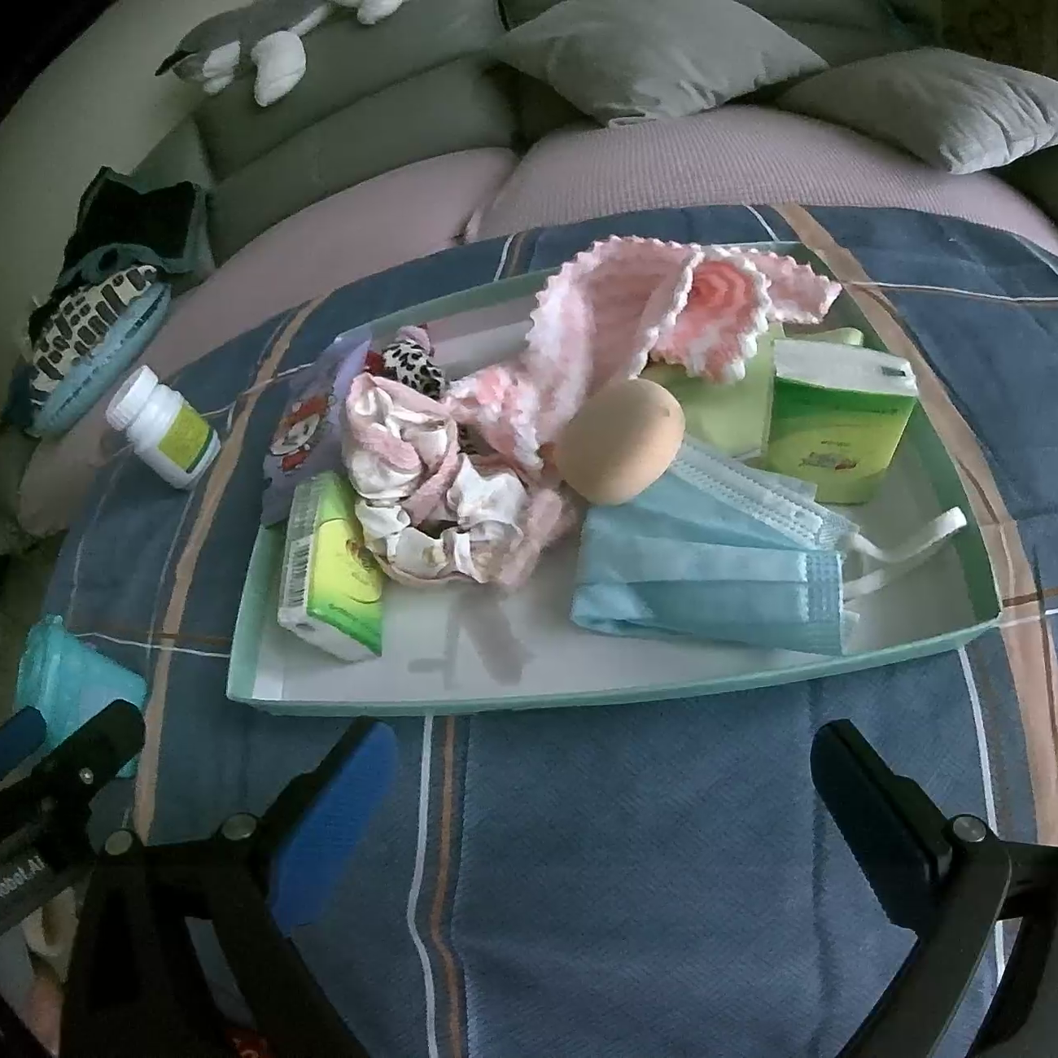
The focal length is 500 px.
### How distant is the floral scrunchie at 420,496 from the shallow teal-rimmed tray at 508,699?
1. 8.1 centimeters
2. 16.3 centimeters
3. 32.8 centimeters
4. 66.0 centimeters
1

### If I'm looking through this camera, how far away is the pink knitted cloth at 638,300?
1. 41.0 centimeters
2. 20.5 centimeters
2

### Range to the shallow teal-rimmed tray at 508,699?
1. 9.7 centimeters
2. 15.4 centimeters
2

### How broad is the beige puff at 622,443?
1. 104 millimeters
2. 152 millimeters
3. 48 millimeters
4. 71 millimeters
3

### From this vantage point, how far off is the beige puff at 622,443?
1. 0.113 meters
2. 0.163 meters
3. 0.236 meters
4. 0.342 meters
2

